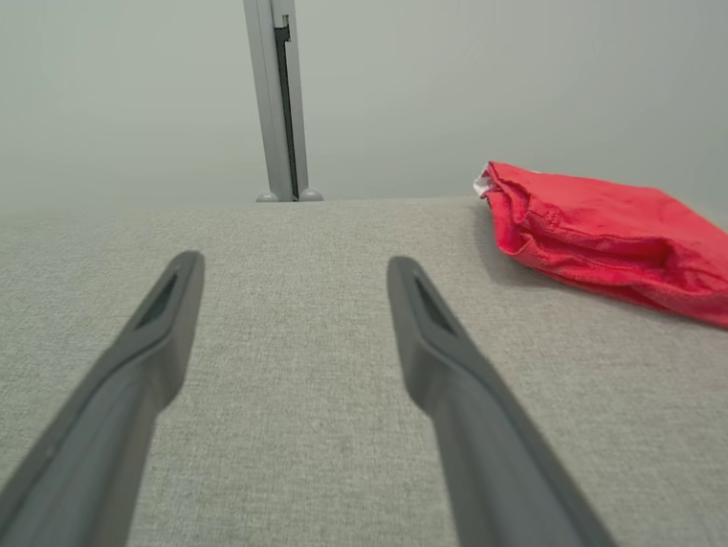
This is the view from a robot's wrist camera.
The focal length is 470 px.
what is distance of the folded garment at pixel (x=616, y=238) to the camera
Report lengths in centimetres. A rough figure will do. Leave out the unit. 28
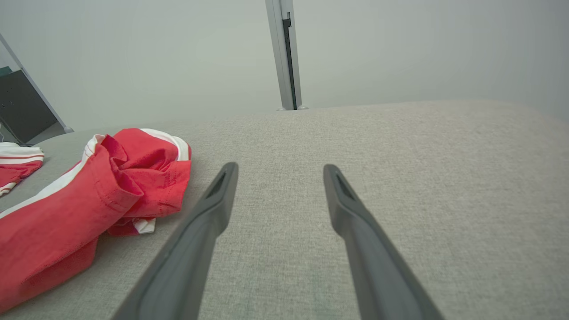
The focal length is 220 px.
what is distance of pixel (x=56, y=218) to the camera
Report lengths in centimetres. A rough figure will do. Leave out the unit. 16
